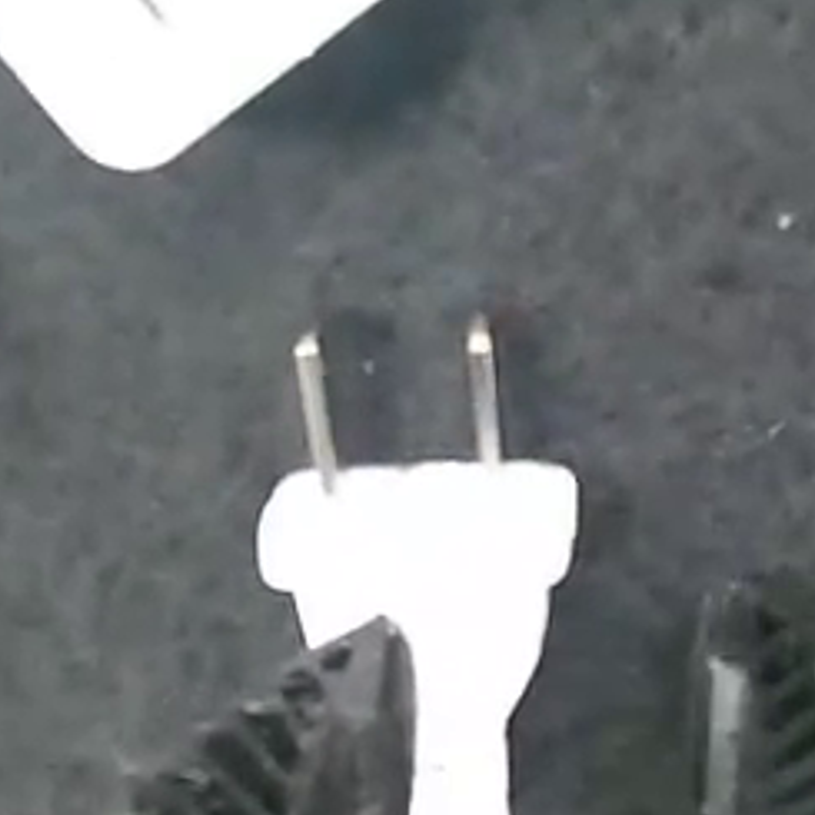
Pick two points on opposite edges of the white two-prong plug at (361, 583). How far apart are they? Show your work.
Actual span ≈ 2.3 cm
Opposite edges: (262, 563), (546, 621)
Apparent span = sqrt((546 - 262)^2 + (621 - 563)^2) = 290 px
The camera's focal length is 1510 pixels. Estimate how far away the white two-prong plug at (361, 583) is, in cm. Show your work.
Distance from the camera = focal length * actual span / apparent span = 1510 * 2.3 / 290 = 12.0 cm
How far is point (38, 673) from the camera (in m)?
0.126
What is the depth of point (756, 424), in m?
0.116
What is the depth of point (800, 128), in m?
0.106
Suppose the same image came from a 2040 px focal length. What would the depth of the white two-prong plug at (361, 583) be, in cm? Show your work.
Distance from the camera = focal length * actual span / apparent span = 2040 * 2.3 / 290 = 16.2 cm
